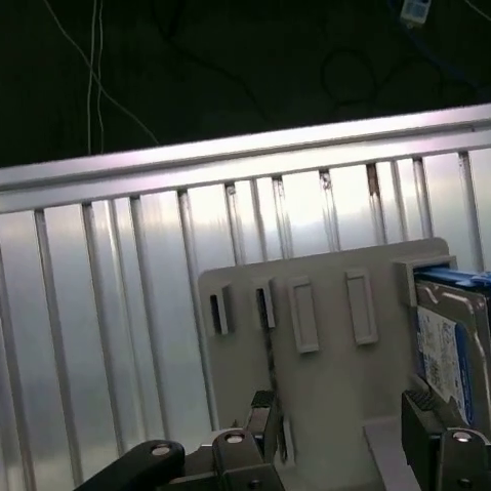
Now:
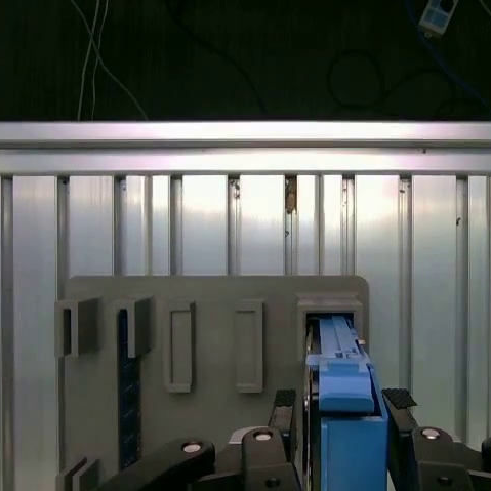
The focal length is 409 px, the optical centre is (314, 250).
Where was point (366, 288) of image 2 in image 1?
[446, 246]
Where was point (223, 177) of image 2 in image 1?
[316, 173]
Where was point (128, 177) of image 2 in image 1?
[236, 183]
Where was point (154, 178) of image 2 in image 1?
[258, 181]
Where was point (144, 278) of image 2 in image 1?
[263, 264]
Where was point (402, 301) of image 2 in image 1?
[474, 254]
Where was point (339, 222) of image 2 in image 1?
[416, 197]
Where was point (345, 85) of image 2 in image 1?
[339, 83]
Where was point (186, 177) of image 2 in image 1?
[284, 177]
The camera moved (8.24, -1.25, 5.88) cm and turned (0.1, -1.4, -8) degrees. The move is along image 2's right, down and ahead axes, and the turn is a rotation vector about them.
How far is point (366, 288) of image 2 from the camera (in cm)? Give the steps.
Same point in image 1: (446, 246)
Lens distortion: small
Corrected for the turn = (446, 246) rotated by (-0.1, 1.4, 8) degrees = (456, 266)
Disparity in x = 456 - 366 = 90 px
Pixels from centre = 456 - 314 = 142 px
Depth = (focal length * move right - pixels from centre * move ahead) / disparity = (409 * 8.24 - 142 * 5.88) / 90 = (3370.16 - 834.96) / 90 = 2535.2 / 90 = 28.2 cm
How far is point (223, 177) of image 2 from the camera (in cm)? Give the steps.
Same point in image 1: (316, 173)
Lens distortion: small
Corrected for the turn = (316, 173) rotated by (-0.1, 1.4, 8) degrees = (337, 175)
Disparity in x = 337 - 223 = 114 px
Pixels from centre = 337 - 314 = 23 px
Depth = (focal length * move right - pixels from centre * move ahead) / disparity = (409 * 8.24 - 23 * 5.88) / 114 = (3370.16 - 135.24) / 114 = 3234.92 / 114 = 28.4 cm
